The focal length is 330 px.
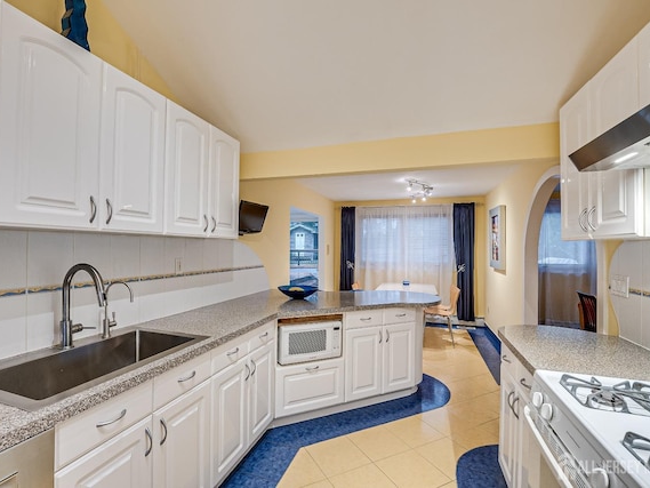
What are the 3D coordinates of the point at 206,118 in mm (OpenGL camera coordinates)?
(-956, 1005, -2612)

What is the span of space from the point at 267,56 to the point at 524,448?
8.36 ft

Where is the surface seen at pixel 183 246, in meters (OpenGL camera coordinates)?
(-1.02, -0.02, -2.34)

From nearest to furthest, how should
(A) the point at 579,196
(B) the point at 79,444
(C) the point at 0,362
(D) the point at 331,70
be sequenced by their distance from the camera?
(B) the point at 79,444
(C) the point at 0,362
(A) the point at 579,196
(D) the point at 331,70

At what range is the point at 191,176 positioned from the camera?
201 centimetres

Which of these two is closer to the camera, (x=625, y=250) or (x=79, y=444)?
(x=79, y=444)

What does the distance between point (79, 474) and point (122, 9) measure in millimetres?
2325

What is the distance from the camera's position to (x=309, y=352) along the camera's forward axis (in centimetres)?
251

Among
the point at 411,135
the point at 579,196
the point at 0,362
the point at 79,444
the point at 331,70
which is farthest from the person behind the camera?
the point at 411,135

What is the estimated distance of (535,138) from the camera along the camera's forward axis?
2342 mm

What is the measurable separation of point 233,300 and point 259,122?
151cm

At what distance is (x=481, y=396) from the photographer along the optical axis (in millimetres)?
3014

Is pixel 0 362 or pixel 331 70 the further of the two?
pixel 331 70

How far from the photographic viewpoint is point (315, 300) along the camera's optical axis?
2.98 meters

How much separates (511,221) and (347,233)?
3.12 meters

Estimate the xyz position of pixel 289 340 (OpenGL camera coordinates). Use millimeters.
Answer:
(-265, -708, -2427)

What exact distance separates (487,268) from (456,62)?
15.2 ft

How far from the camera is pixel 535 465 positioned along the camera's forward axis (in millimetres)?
1397

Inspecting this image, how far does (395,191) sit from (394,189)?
8.4 inches

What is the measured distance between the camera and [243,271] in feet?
10.3

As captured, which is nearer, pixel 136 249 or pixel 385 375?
pixel 136 249

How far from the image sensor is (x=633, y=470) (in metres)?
0.79

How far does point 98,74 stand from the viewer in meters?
1.40
